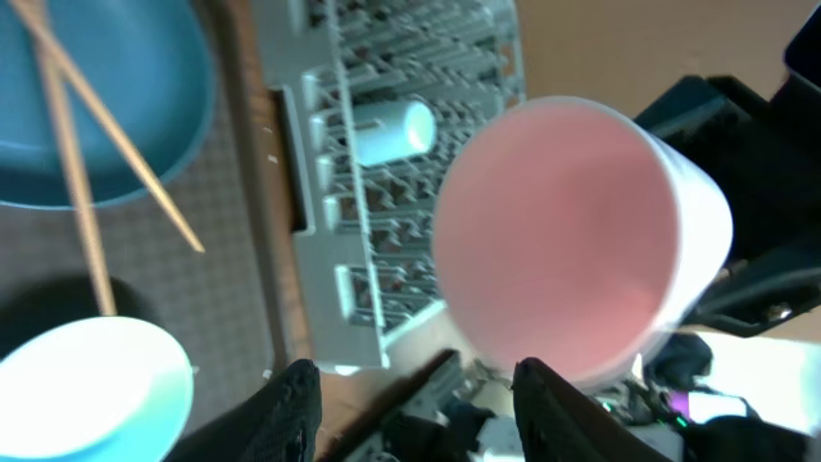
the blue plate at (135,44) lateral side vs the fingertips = left
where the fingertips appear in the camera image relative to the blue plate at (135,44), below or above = below
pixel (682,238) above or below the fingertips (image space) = above
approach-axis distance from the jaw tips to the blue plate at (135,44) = 11 in
